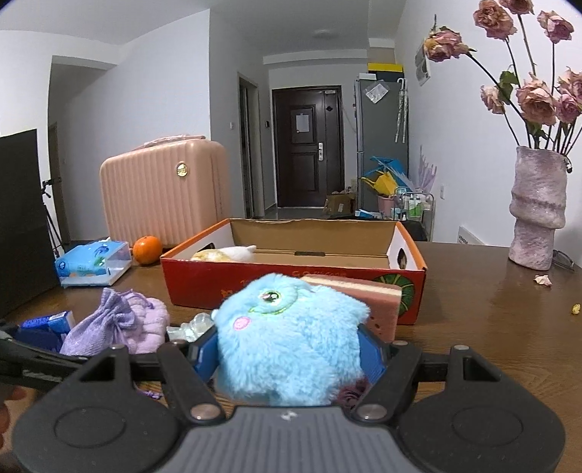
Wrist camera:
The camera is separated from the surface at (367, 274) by 28.8 cm.
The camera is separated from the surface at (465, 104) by 116.5 cm.
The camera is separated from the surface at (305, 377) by 10.4 cm.
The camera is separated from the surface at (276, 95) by 452.6 cm.
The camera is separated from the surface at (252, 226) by 54.9 cm.
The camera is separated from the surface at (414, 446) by 3.9 cm.
